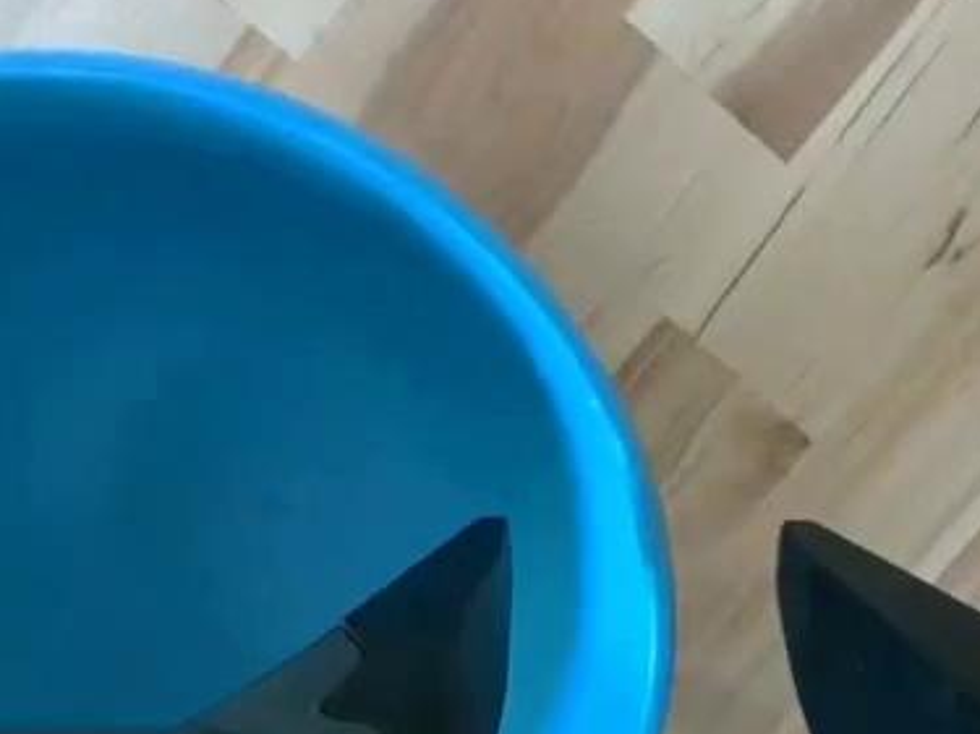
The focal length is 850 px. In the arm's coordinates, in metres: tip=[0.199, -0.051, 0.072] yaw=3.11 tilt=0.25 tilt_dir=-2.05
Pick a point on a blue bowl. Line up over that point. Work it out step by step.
Blue bowl: pixel (134, 387)
Spot straight below the gripper: (658, 565)
Gap right in the image ≈ -0.091 m
Gap up in the image ≈ 0.018 m
Image right, in the arm's axes = (cos(yaw), sin(yaw)) = (cos(3.11), sin(3.11)) = (-1.000, 0.032)
Image up, in the arm's axes = (-sin(yaw), cos(yaw)) = (-0.032, -1.000)
Move = gap right × image right + gap up × image up = -0.091 × (-1.000, 0.032) + 0.018 × (-0.032, -1.000) = (0.090, -0.021) m
Target = tip + move = (0.199, -0.051) + (0.090, -0.021) = (0.289, -0.072) m
Distance to move = √(0.090² + (-0.021)²) = 0.092 m
Lined up already (within 0.02 m)? 0.092 ≥ 0.02, so no
